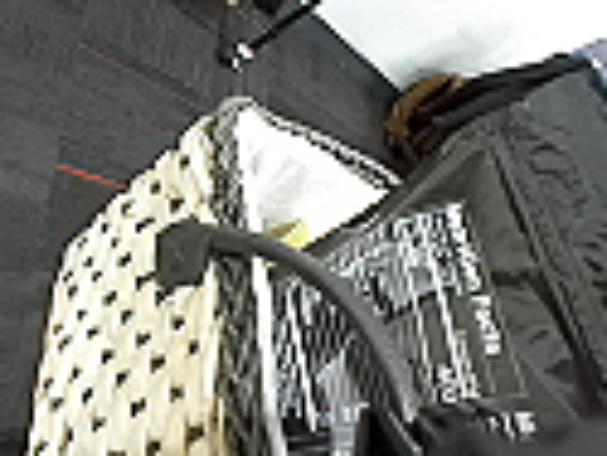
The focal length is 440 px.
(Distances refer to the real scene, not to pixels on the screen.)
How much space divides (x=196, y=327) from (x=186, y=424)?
3.8 cm

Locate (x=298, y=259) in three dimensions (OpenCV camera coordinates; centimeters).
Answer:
(-0.2, 1.1, 14.4)

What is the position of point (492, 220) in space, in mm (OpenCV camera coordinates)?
(83, -3, 188)

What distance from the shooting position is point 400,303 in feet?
0.64

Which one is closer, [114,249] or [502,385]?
[502,385]

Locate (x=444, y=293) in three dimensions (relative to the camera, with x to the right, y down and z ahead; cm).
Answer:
(6.1, 2.8, 18.6)

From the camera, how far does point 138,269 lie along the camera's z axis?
0.23 meters

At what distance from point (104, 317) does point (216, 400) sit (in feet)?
0.33

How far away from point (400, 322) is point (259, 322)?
64mm

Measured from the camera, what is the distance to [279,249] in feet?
0.50

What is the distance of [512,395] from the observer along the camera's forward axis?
0.523ft

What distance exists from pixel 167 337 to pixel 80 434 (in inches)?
2.75

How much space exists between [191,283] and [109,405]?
0.244ft

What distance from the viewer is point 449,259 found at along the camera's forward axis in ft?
0.63

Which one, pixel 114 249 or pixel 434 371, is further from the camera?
pixel 114 249

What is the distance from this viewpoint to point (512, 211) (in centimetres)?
18.6

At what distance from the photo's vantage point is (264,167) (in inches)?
11.09

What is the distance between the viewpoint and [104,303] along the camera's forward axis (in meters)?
0.24

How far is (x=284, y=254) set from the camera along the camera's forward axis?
14.9 cm

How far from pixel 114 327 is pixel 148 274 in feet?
0.11
